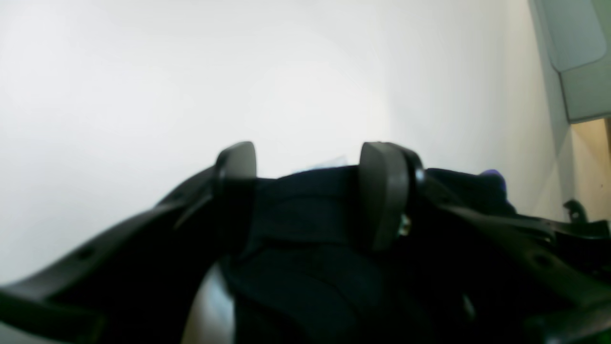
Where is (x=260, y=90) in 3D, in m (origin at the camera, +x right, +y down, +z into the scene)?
(-0.026, -0.043, 0.133)

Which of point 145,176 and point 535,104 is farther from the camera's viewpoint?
point 535,104

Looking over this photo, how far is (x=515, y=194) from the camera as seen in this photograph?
0.961ft

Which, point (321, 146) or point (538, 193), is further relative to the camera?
point (538, 193)

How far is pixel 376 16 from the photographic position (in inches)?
7.63

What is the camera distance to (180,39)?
4.56 inches

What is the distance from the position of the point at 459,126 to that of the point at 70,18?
26.9 cm

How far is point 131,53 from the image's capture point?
105mm

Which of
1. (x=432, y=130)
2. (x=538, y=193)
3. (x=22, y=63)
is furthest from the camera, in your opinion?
(x=538, y=193)

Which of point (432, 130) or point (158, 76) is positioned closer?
point (158, 76)

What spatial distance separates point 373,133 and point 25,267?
17.2 centimetres

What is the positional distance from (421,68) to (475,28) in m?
0.133

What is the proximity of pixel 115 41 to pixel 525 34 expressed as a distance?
1.665ft

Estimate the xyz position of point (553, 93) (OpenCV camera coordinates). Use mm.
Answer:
(411, -137, 432)

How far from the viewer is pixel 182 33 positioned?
0.116m

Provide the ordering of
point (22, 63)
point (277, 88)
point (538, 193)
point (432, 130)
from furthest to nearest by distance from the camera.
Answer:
point (538, 193) → point (432, 130) → point (277, 88) → point (22, 63)

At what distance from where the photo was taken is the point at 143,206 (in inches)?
3.92

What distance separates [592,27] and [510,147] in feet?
1.265

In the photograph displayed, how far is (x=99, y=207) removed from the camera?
9.2 cm

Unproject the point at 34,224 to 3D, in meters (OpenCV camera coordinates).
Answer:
(-0.090, 0.016, 0.083)

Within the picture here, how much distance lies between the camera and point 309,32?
0.512 ft

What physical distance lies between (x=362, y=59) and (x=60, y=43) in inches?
6.15

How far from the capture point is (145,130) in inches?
4.08
